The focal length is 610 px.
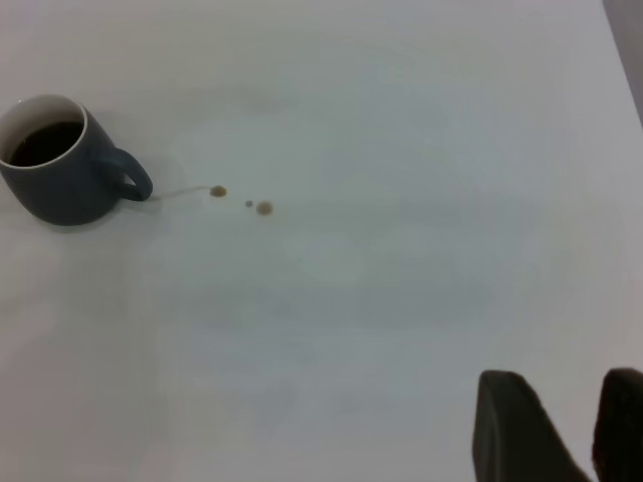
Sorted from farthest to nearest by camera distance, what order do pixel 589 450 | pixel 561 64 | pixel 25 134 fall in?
pixel 561 64, pixel 25 134, pixel 589 450

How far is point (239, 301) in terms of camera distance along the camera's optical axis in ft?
1.706

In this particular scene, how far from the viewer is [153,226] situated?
560mm

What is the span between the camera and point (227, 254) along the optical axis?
0.544m

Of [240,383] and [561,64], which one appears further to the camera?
[561,64]

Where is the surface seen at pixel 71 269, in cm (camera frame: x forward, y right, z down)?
(53.9, -21.4, 2.1)

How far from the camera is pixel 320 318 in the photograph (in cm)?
51.1

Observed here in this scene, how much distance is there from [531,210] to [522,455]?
19.78 inches

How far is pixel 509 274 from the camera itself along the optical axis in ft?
1.736

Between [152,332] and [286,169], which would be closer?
[152,332]

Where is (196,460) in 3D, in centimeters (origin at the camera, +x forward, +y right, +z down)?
(45.5, -8.8, 15.9)

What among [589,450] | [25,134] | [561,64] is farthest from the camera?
[561,64]

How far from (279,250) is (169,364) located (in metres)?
0.135

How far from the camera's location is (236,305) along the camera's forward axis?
0.518 m

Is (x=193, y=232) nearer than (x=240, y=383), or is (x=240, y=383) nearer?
(x=240, y=383)

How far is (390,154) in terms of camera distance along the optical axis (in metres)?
0.597

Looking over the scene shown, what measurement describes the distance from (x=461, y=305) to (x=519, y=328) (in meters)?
0.049

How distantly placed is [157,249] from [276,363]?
0.154 meters

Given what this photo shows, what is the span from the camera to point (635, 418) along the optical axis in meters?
0.113

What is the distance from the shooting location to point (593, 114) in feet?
2.025

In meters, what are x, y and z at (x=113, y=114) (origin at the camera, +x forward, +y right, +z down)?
(0.628, -0.207, -0.134)

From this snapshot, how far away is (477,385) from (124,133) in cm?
41.1

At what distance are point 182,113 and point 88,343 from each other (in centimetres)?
25.4
